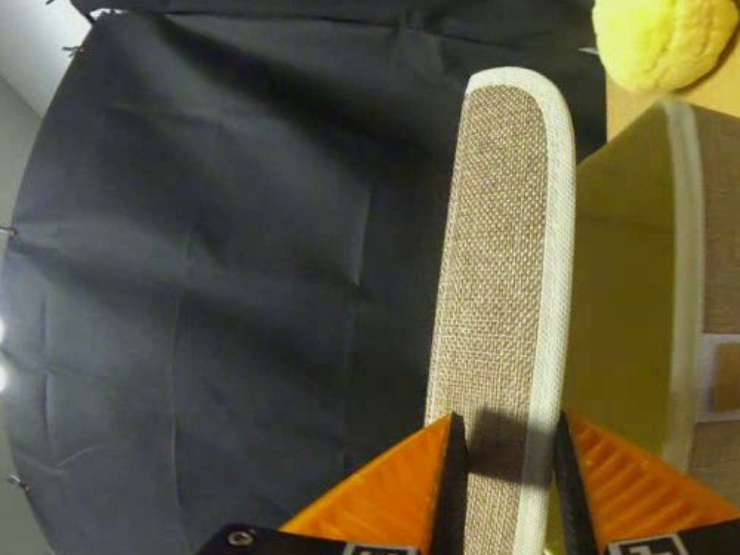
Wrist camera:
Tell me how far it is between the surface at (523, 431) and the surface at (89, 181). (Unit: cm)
About 121.8cm.
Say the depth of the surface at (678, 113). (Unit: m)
About 0.159m.
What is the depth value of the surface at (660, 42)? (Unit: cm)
About 30.9cm.
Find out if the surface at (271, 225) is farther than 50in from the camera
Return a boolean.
False
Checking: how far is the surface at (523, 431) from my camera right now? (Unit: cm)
About 13.3cm.
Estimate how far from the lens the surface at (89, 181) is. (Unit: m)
About 1.043m.
